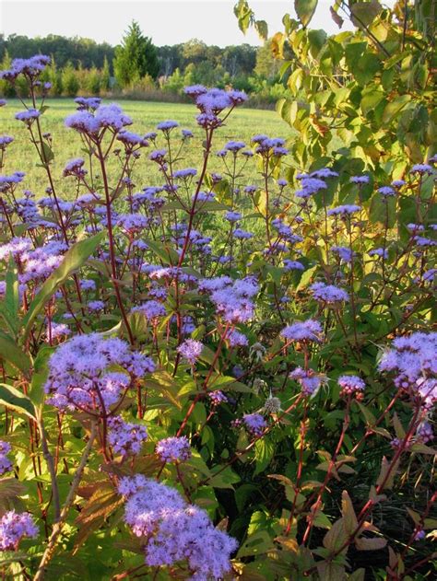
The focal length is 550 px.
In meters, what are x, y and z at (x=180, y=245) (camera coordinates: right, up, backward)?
(-0.22, 0.26, -3.15)

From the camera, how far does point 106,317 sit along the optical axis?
6.52 feet

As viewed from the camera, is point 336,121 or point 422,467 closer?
point 422,467

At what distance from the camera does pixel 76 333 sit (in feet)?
7.43

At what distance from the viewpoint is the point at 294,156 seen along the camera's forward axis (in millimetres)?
3498

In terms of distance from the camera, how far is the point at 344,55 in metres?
2.86

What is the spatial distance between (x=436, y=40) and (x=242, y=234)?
4.80 feet

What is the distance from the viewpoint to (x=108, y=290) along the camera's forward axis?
2.68m

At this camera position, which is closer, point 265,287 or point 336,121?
point 265,287

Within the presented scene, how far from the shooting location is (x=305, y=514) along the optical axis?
4.91ft

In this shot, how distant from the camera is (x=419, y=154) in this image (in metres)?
2.86

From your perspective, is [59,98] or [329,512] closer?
[329,512]

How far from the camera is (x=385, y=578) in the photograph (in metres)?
1.55

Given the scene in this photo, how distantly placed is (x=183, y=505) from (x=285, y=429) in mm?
1055

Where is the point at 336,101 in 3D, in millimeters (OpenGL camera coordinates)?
(625, 998, -2889)

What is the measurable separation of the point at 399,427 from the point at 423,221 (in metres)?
1.56

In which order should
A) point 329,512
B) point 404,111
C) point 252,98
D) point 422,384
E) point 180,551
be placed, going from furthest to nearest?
point 252,98 > point 404,111 > point 329,512 > point 422,384 > point 180,551

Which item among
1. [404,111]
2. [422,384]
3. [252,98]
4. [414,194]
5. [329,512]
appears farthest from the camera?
[252,98]

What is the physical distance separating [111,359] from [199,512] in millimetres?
349

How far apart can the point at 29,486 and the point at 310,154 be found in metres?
2.63

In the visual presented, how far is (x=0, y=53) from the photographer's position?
53.1 metres

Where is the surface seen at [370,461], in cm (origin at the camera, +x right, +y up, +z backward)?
(62, -70, -223)

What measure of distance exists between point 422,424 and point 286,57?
3.19 metres
